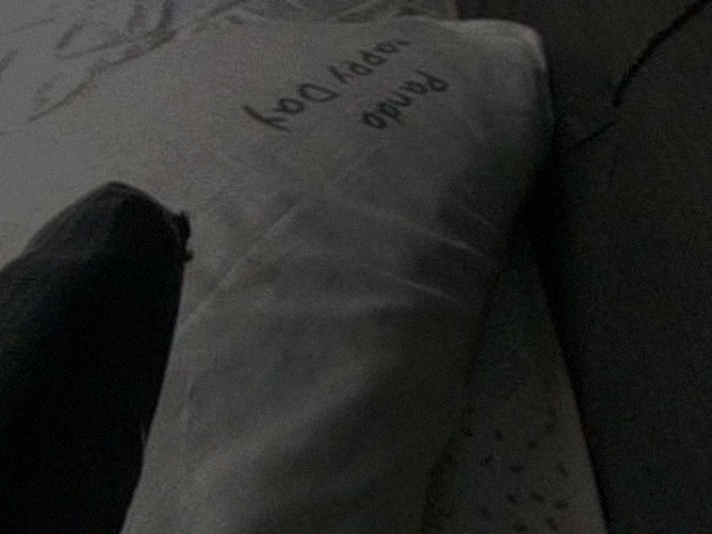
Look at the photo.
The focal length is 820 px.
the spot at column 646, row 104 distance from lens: 37.4 centimetres
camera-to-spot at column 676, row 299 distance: 34.8 centimetres
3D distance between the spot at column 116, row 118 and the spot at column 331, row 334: 18.2 centimetres
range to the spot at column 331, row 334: 35.6 centimetres
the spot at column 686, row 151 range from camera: 33.2 centimetres
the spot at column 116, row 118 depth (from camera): 44.3 centimetres
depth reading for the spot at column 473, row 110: 49.8 centimetres
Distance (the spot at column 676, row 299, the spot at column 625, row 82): 11.8 centimetres
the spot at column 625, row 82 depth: 40.1 centimetres
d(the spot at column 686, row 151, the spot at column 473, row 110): 18.4 centimetres
